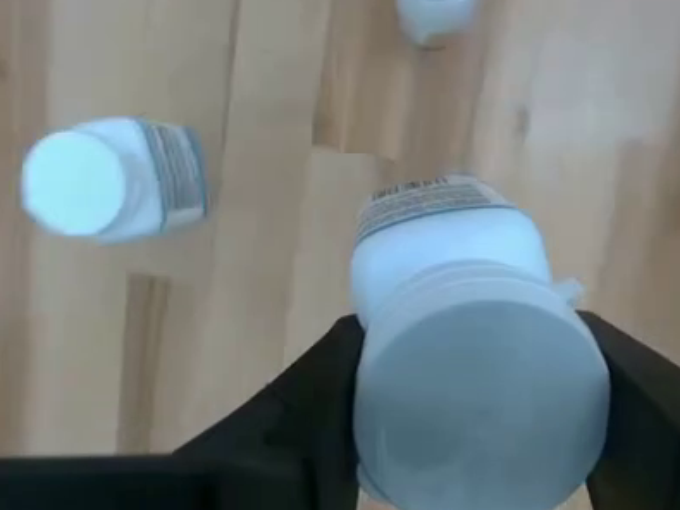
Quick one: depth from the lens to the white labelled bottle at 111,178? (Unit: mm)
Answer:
214
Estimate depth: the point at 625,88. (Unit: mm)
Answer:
257
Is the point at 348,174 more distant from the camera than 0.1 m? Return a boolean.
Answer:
True
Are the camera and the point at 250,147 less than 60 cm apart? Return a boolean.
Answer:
True
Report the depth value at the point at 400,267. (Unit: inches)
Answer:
4.0
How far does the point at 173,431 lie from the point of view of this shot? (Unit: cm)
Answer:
32.3
